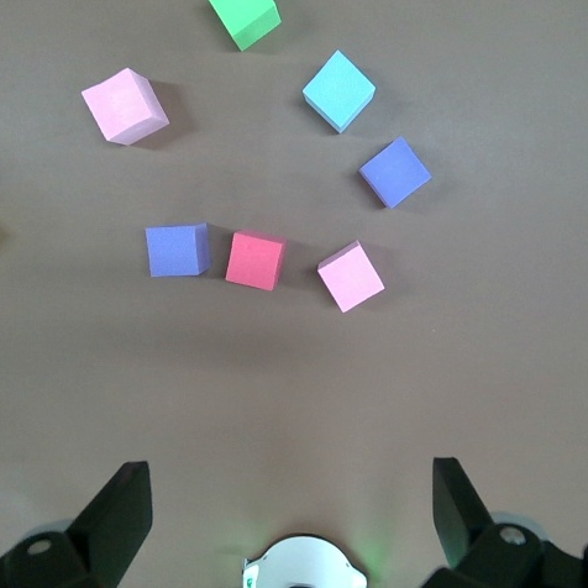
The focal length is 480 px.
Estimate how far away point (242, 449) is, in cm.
69.7
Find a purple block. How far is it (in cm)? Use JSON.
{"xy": [393, 173], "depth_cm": 56.0}
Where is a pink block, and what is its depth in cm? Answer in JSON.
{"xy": [125, 106], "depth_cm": 55.1}
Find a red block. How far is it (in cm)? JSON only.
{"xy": [256, 253], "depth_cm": 58.1}
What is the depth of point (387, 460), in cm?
69.3
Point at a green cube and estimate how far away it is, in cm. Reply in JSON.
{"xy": [248, 16], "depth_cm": 52.6}
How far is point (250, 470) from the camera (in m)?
0.70
